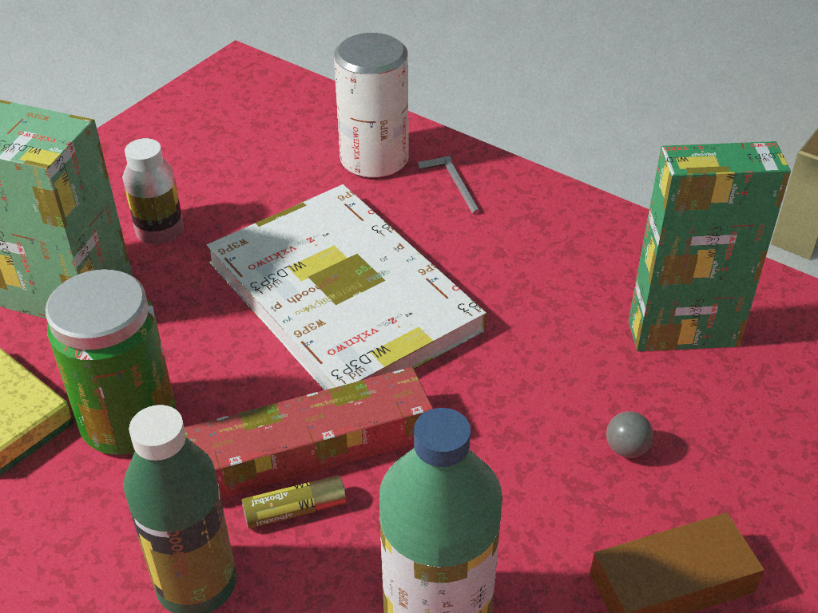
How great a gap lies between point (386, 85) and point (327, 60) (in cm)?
172.1

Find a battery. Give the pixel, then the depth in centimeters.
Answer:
[294, 501], 76.7 centimeters

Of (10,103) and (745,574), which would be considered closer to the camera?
(745,574)

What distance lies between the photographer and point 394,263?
0.938 meters

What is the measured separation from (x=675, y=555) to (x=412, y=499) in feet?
0.714

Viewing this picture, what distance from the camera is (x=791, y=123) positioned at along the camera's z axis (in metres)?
2.454

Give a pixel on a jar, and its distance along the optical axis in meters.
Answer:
(107, 354), 0.744 meters

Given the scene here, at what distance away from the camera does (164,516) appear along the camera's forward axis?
25.46 inches

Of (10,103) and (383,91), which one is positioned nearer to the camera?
(10,103)

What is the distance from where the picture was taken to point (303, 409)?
2.643 feet

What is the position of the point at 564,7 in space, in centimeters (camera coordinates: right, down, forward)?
(39.4, -75.8, 282.0)

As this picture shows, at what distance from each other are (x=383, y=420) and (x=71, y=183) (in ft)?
0.959

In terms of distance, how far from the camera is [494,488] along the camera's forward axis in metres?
0.623

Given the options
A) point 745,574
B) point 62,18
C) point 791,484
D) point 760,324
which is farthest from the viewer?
point 62,18

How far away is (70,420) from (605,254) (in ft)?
1.534

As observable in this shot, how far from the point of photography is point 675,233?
0.805 meters

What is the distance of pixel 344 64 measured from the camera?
97.7 cm

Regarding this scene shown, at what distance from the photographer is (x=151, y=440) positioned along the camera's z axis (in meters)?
0.623

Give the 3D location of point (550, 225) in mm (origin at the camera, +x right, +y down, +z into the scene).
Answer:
(128, -73, 1005)
